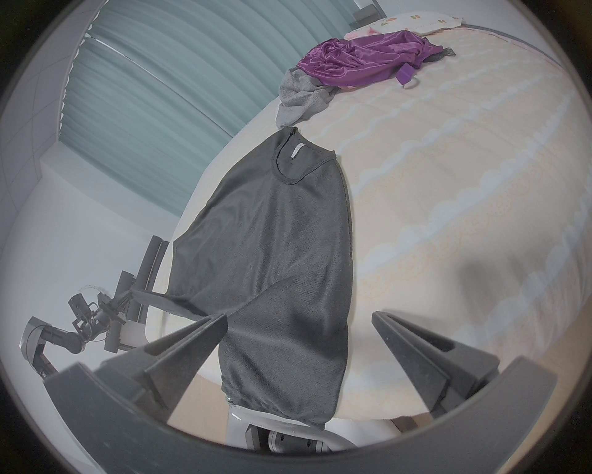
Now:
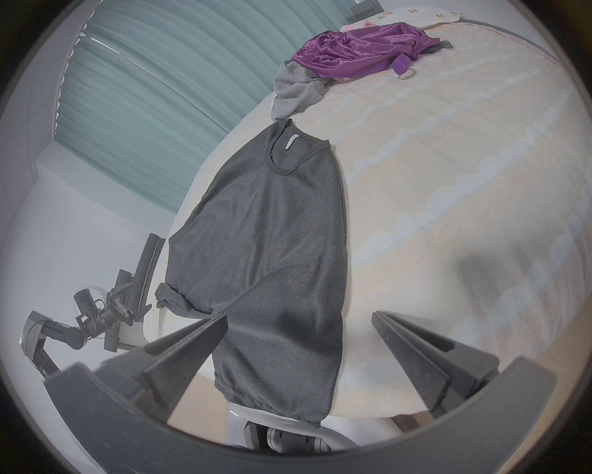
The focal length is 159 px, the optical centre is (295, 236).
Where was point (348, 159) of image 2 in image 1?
[354, 170]
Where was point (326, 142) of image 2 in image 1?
[332, 152]
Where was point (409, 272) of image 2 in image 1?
[411, 282]
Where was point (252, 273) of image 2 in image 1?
[260, 280]
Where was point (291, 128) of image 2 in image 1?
[296, 137]
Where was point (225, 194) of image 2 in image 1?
[230, 200]
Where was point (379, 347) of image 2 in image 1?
[382, 352]
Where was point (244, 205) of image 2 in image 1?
[250, 212]
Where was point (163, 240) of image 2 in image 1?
[166, 242]
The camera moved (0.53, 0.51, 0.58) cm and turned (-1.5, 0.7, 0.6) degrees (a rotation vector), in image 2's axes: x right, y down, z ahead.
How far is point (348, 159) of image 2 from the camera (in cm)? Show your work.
Same point in image 1: (354, 170)
Lens distortion: too large to triangulate
Depth by eye ≈ 15.7 cm
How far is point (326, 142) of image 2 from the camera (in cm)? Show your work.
Same point in image 1: (332, 152)
Lens distortion: too large to triangulate
Depth by eye ≈ 17.9 cm
